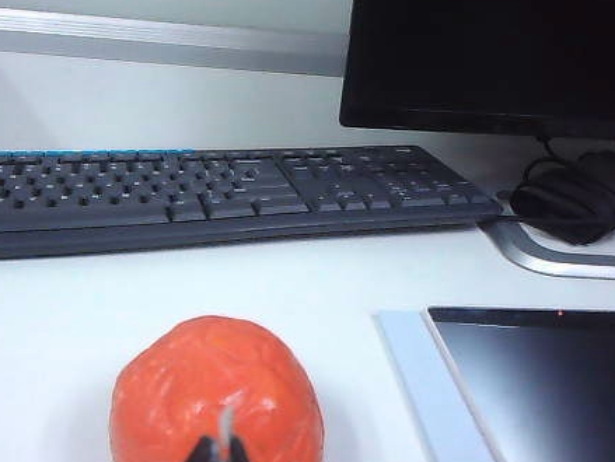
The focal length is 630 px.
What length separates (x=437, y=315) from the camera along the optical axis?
36.3 cm

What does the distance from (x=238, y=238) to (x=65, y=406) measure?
6.57 inches

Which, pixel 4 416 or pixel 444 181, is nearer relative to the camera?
pixel 4 416

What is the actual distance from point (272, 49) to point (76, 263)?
10.92 inches

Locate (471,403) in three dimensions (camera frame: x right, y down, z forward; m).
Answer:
(0.076, 0.080, 0.302)

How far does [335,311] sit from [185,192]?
0.456 ft

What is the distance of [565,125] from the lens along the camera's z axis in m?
0.446

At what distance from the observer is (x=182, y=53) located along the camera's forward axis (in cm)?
55.0

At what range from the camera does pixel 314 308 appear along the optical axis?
36.7 cm

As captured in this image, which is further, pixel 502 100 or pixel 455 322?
pixel 502 100

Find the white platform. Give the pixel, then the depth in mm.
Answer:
(37, 387), 285 mm

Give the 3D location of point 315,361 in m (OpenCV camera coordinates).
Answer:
(0.004, 0.066, 0.323)

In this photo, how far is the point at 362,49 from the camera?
403mm

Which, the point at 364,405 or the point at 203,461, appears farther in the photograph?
the point at 364,405

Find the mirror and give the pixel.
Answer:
(610, 429)

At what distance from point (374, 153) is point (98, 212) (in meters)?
0.249

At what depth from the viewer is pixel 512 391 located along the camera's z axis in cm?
31.7

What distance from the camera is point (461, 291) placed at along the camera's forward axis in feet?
1.321

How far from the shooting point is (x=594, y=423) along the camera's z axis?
11.94 inches
